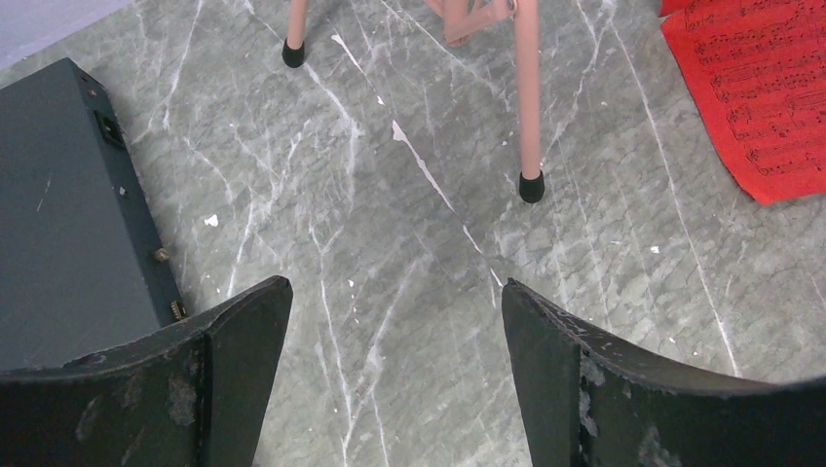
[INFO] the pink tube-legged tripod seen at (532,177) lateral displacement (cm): 10 to the right
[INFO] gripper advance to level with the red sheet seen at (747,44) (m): 0.28
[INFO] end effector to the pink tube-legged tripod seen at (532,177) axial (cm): 16
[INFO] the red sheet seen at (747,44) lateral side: right
